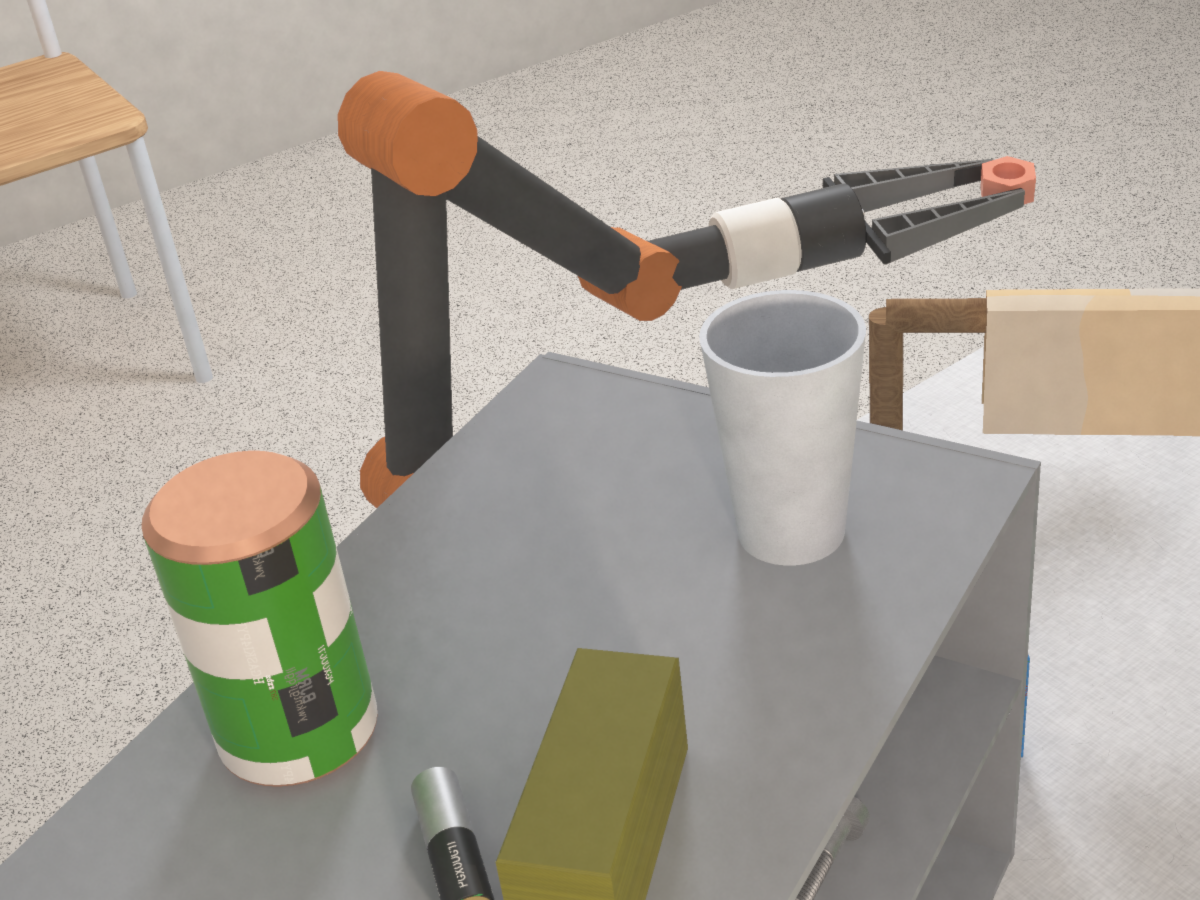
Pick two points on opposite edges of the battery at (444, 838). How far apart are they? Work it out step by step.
Actual span ≈ 1.8 cm
Edges: (426, 844), (473, 830)
Span in pixels = √((473 − 426)² + (844 − 830)²) = 49 px
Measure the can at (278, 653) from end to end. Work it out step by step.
Actual span ≈ 13.3 cm
Edges: (213, 457), (320, 777)
Span in pixels = √((320 − 213)² + (777 − 457)²) = 337 px
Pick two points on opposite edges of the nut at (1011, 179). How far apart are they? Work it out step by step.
Actual span ≈ 4.1 cm
Edges: (981, 174), (1035, 184)
Span in pixels = √((1035 − 981)² + (184 − 174)²) = 55 px
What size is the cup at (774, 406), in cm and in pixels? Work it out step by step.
Actual span ≈ 12.0 cm
Edges: (759, 558), (787, 290)
Span in pixels = √((787 − 759)² + (558 − 290)²) = 269 px
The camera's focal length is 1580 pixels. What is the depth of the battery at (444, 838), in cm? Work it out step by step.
Depth = focal length × actual span ÷ span in pixels = 1580 × 1.8 ÷ 49 = 58.0 cm
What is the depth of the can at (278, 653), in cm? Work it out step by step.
Depth = focal length × actual span ÷ span in pixels = 1580 × 13.3 ÷ 337 = 62.4 cm
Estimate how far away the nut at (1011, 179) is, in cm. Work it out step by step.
Depth = focal length × actual span ÷ span in pixels = 1580 × 4.1 ÷ 55 = 117.8 cm
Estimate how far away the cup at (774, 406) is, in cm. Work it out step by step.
Depth = focal length × actual span ÷ span in pixels = 1580 × 12.0 ÷ 269 = 70.5 cm
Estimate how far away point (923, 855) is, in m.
0.735
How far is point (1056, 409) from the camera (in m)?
0.984
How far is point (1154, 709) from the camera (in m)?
0.986
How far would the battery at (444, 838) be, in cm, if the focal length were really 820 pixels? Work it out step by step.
Depth = focal length × actual span ÷ span in pixels = 820 × 1.8 ÷ 49 = 30.1 cm
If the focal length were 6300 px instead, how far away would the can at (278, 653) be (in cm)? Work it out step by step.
Depth = focal length × actual span ÷ span in pixels = 6300 × 13.3 ÷ 337 = 248.6 cm
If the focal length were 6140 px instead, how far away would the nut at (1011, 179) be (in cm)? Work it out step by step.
Depth = focal length × actual span ÷ span in pixels = 6140 × 4.1 ÷ 55 = 457.7 cm
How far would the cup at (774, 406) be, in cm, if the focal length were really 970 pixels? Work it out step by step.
Depth = focal length × actual span ÷ span in pixels = 970 × 12.0 ÷ 269 = 43.3 cm
